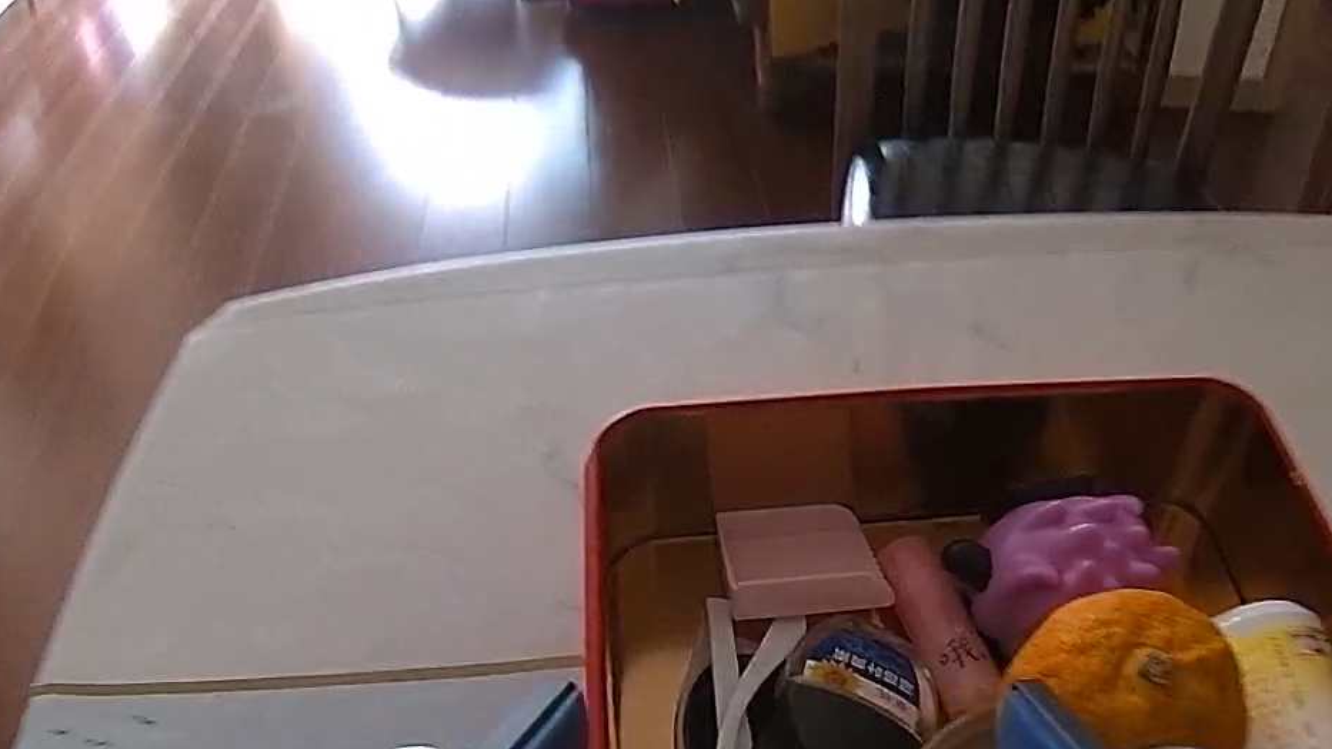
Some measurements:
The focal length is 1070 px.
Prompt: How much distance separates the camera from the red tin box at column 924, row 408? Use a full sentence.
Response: The red tin box at column 924, row 408 sits 276 mm from the camera.

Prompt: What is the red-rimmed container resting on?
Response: It is resting on a pale, marble-look tabletop.

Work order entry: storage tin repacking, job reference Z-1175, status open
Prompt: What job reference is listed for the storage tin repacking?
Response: Z-1175

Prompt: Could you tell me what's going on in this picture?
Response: A red-rimmed box holding an orange fruit, a bumpy purple object and other small items sits on a pale tabletop above a wooden floor, with blue gripper tips at the bottom edge.

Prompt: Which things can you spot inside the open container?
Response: Orange fruit, bumpy purple object, pink box, pink tube, yellow-and-white container, labelled dark item, white strips

